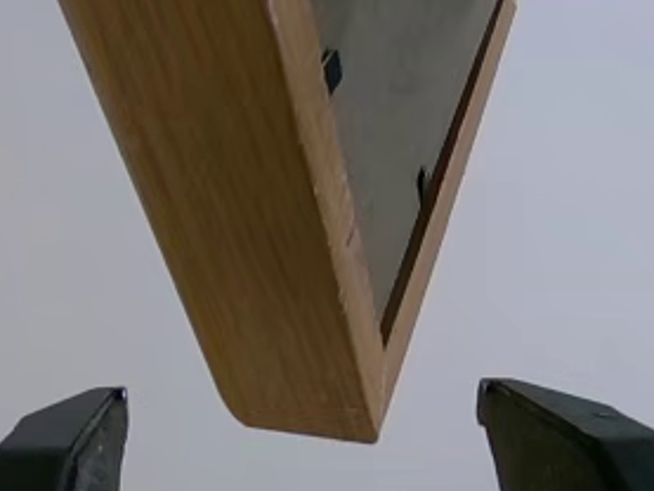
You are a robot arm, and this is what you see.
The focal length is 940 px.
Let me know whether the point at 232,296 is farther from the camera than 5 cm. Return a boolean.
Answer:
true
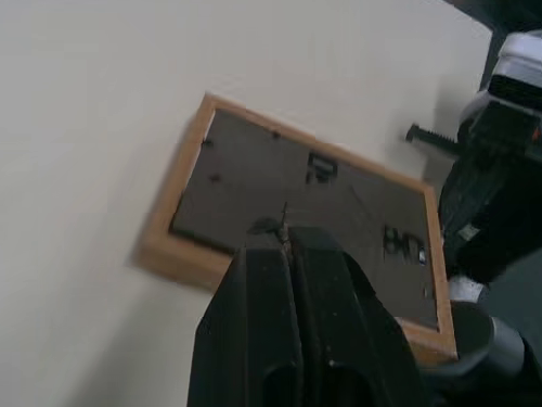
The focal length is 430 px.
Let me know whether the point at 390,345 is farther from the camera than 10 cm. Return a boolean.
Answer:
false
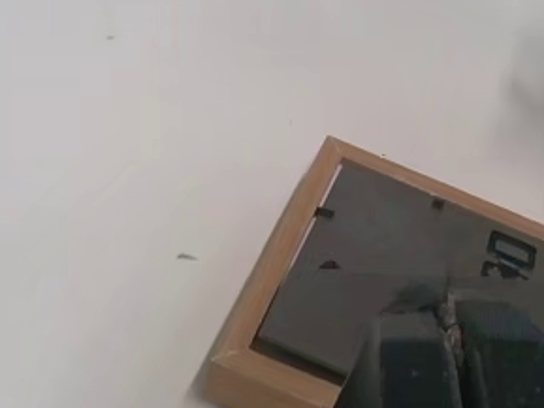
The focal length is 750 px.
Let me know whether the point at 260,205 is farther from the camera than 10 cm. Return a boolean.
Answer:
true
